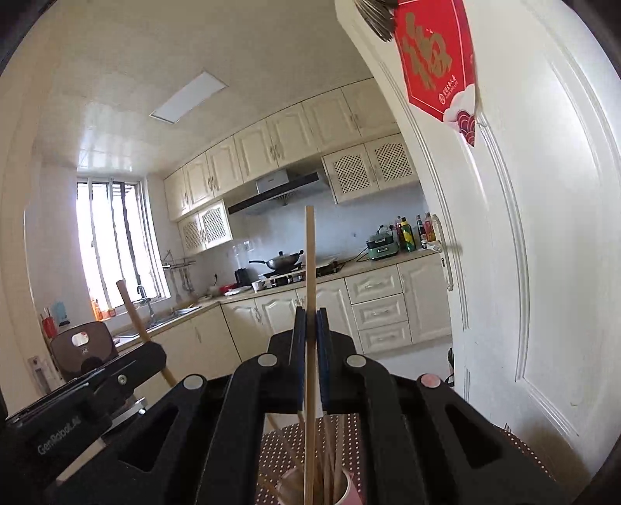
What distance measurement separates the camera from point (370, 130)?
152.2 cm

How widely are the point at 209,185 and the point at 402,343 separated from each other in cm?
200.1

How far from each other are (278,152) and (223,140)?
0.568 meters

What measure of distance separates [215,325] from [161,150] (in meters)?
1.540

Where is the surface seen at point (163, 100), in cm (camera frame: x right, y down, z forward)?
(-94.9, -99.0, 110.2)

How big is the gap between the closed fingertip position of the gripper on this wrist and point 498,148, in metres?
0.353

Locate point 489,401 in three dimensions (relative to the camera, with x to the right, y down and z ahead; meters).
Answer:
(0.442, 0.367, 0.382)

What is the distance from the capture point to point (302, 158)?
5.519 ft

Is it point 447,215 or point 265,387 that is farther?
point 447,215

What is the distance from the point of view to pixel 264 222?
2.150 m

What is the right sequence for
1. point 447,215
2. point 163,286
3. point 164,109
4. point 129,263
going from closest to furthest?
1. point 447,215
2. point 164,109
3. point 129,263
4. point 163,286

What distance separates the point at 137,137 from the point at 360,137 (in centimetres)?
168.9

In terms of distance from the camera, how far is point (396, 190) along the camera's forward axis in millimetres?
1720

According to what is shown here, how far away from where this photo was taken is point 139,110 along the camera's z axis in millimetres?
1075

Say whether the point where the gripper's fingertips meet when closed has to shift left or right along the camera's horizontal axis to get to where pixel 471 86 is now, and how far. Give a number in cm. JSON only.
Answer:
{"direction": "right", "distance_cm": 24.1}

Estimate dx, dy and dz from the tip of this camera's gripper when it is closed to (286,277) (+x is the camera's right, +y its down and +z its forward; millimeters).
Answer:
(-189, 151, 1733)

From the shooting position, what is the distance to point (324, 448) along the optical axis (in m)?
0.273

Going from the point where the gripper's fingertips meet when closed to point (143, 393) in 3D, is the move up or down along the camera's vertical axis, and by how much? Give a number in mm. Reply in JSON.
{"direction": "down", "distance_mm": 746}

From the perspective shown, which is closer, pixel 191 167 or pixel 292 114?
pixel 292 114

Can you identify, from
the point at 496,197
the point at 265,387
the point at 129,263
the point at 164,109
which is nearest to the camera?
the point at 265,387

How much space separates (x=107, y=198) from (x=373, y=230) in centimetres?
232.5

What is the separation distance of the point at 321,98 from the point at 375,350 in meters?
1.908

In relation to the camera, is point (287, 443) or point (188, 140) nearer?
point (287, 443)

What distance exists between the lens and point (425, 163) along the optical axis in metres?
0.551

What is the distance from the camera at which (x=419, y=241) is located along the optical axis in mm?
1545

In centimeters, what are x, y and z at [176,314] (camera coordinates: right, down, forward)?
(-106.2, 48.2, 166.1)

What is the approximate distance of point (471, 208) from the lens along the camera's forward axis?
40.0cm
